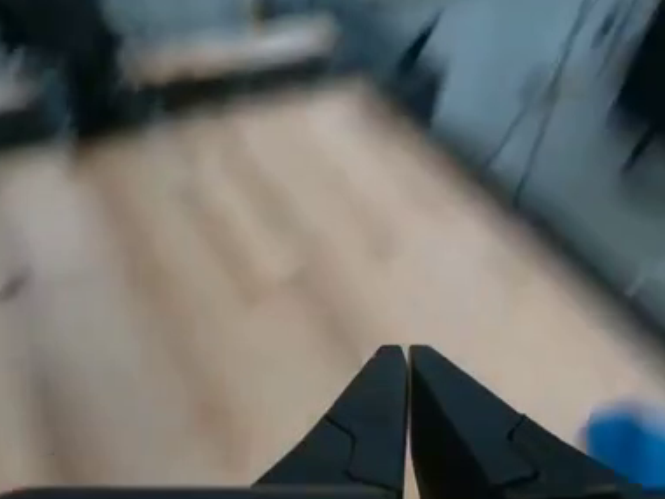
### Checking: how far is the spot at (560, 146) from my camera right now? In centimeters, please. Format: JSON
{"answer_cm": 236.4}

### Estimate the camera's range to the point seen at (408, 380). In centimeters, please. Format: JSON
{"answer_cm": 8.7}

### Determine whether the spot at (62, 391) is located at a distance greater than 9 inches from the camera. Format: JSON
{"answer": true}

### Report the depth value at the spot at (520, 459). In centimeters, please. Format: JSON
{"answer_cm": 6.2}

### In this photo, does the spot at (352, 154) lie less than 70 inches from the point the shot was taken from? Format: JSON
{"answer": true}

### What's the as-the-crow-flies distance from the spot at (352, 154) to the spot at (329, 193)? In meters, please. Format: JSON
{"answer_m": 0.085}

